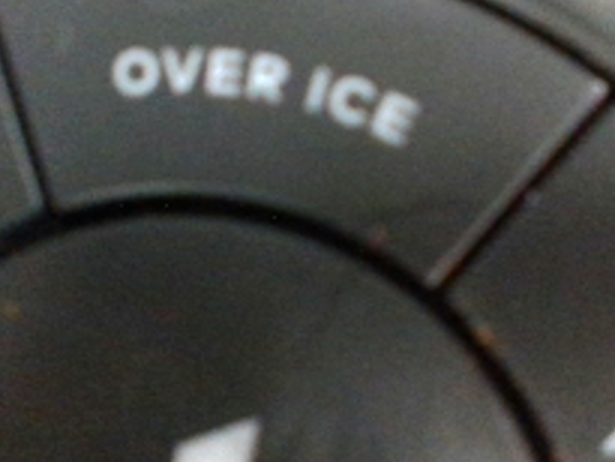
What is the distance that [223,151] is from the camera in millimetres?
46

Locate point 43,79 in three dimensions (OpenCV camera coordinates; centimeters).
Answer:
(-1.4, -0.8, 4.7)

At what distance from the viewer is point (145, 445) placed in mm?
47

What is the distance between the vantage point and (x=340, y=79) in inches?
1.78

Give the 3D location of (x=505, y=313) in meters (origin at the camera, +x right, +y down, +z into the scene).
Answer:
(0.009, 0.004, 0.044)

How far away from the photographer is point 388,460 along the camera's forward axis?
4.5 cm

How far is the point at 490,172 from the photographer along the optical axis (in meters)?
0.044

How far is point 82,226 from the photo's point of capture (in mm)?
48

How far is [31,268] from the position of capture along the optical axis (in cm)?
4.8

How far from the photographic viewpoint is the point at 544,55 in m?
0.044

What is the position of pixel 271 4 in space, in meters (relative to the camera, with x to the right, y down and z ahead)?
(-0.002, -0.011, 0.046)

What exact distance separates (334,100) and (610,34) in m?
0.014

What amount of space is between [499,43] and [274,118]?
0.038ft

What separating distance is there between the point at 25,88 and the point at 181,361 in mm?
16

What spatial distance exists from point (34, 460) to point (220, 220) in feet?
0.051

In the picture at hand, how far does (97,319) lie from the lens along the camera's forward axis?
0.156ft
